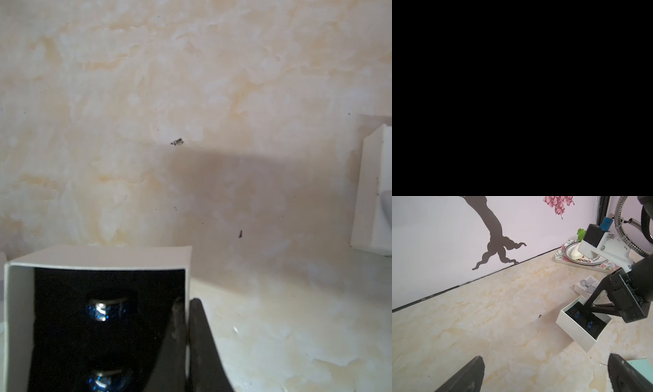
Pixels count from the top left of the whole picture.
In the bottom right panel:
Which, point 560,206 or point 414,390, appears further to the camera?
point 560,206

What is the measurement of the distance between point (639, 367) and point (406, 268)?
2.202ft

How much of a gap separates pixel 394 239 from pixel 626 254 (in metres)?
0.58

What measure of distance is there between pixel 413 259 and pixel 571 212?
65.2cm

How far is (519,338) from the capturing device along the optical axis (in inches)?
13.10

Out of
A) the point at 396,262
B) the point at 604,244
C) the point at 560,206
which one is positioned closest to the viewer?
the point at 604,244

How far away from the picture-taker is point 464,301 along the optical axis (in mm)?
471

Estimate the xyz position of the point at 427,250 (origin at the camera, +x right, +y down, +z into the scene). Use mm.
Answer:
(-301, -133, 477)

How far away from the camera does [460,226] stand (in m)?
0.47

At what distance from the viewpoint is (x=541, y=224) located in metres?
0.57

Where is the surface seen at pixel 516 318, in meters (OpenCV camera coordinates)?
(-0.014, 0.064, 0.377)

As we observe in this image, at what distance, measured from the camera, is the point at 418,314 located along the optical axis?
0.47 meters

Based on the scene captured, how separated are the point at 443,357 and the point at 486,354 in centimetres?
10.0

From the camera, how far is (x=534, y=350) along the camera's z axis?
0.30 meters

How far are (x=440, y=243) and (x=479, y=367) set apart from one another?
1.610ft

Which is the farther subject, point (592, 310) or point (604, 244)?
point (592, 310)

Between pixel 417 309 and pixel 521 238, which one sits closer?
pixel 417 309

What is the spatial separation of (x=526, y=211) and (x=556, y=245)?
224 millimetres

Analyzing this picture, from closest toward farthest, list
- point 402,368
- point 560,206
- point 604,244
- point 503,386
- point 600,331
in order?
point 604,244, point 600,331, point 503,386, point 402,368, point 560,206

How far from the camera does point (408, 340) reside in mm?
402

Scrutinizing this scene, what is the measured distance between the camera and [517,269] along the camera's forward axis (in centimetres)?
55.6

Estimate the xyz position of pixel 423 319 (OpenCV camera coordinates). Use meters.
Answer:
(-0.288, 0.070, 0.447)

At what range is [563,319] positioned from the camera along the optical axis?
0.735 feet
